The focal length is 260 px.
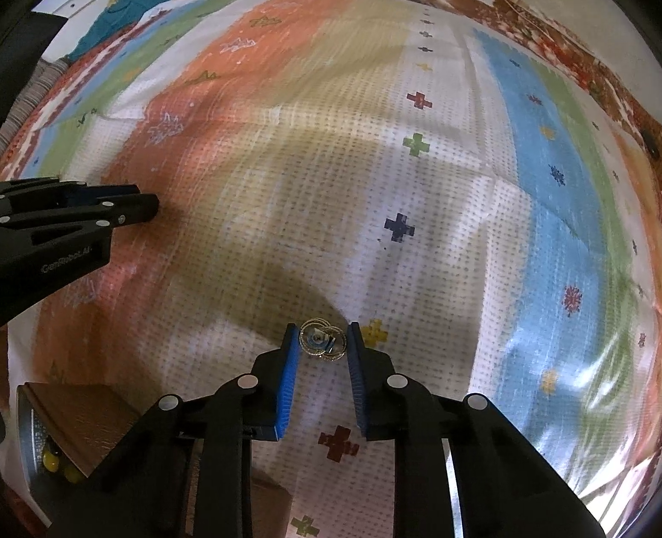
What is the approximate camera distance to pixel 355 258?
129 millimetres

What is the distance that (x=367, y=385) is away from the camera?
7.8cm

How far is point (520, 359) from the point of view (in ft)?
0.383

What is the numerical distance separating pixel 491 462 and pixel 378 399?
0.132 feet

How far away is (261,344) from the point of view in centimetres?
11.9

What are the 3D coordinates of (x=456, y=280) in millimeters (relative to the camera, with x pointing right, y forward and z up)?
(65, 125, -6)

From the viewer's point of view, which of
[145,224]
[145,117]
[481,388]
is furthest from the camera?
[145,117]

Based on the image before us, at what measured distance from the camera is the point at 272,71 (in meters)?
0.170

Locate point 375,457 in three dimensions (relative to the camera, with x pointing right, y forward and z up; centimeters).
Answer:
(2.1, 10.1, -9.0)

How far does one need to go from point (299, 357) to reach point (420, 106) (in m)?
0.183

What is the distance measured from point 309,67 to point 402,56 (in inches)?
3.62

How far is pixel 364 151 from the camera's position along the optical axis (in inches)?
5.69

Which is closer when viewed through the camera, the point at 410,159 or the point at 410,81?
the point at 410,159

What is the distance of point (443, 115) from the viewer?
0.515 feet

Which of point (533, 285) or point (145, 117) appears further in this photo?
point (145, 117)

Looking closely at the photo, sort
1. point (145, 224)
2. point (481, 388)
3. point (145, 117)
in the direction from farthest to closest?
point (145, 117) → point (145, 224) → point (481, 388)

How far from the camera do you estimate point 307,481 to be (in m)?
0.100

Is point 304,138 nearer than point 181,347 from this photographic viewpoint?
No

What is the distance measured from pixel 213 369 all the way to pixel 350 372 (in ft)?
0.223

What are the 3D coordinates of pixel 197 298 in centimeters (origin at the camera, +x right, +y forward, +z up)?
(-7.0, 12.4, -1.5)

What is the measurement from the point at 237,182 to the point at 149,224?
6.4 centimetres

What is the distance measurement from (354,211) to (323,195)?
19mm

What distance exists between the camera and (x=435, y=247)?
0.427 feet
